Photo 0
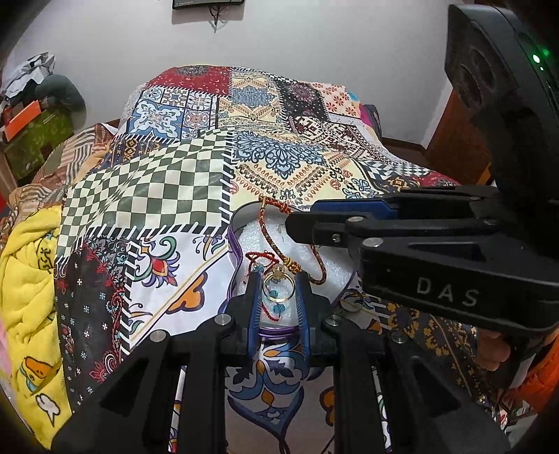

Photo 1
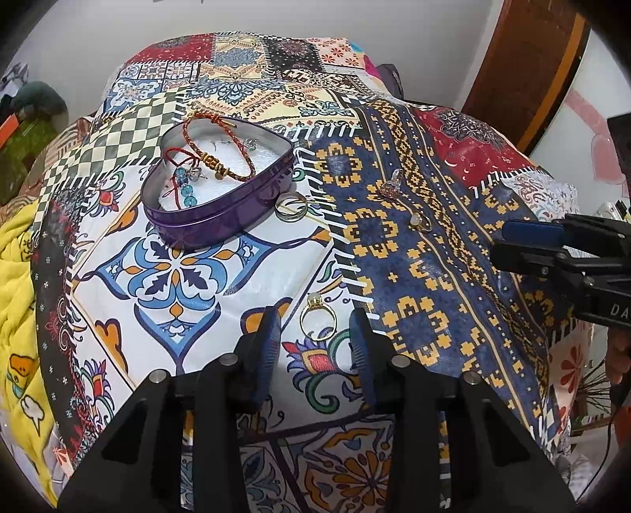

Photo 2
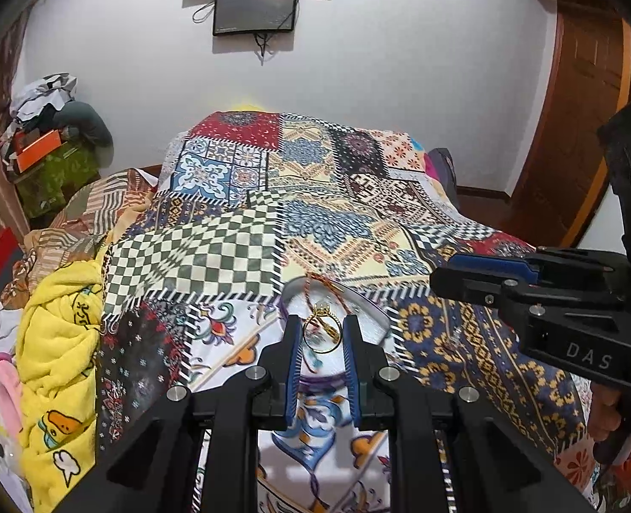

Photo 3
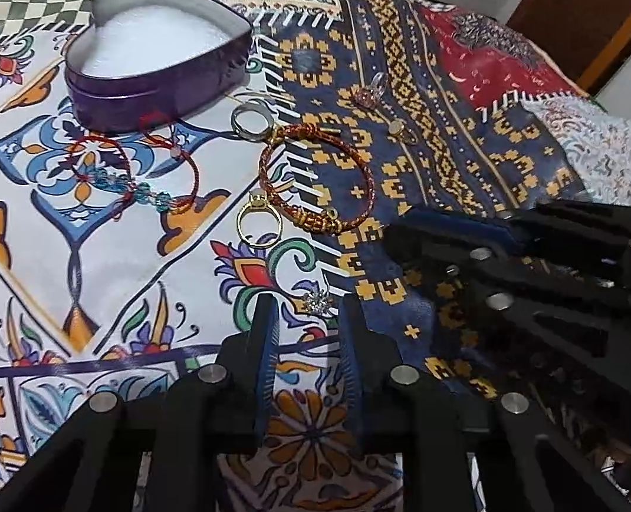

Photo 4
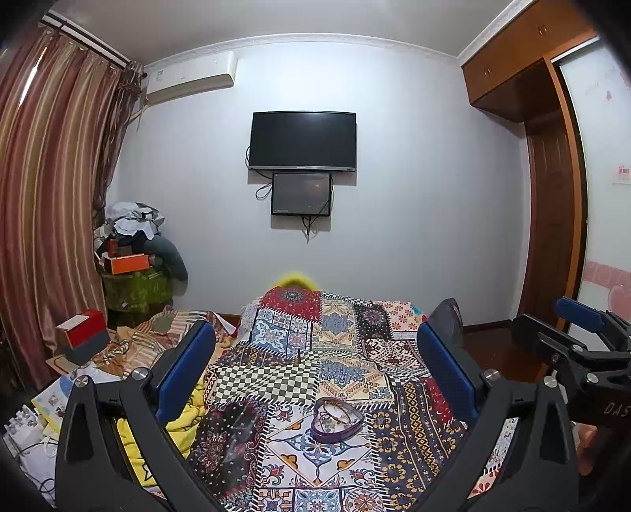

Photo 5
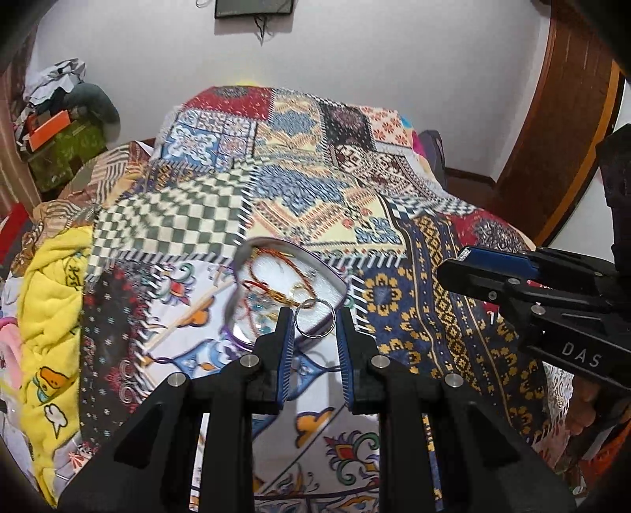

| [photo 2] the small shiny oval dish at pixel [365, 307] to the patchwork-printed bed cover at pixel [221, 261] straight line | 16 cm. |
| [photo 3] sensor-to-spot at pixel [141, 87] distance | 13 cm. |
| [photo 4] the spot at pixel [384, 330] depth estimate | 89 cm. |
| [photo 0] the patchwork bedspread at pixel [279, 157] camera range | 23 cm. |
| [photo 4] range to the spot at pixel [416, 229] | 167 cm. |
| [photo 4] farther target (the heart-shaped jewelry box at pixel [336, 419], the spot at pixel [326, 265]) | The spot at pixel [326, 265]. |
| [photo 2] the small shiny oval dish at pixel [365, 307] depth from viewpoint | 23 cm. |
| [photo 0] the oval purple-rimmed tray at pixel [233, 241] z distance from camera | 14 cm. |
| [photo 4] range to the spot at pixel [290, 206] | 158 cm. |
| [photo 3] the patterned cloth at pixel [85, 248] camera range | 11 cm. |
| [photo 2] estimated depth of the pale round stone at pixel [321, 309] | 23 cm. |
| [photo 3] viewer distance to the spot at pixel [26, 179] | 12 cm. |
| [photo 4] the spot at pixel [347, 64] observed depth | 147 cm. |
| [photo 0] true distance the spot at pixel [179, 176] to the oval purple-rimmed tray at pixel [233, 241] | 10 cm. |
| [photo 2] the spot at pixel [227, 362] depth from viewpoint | 20 cm. |
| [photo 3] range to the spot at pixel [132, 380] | 10 cm. |
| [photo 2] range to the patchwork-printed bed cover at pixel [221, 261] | 27 cm. |
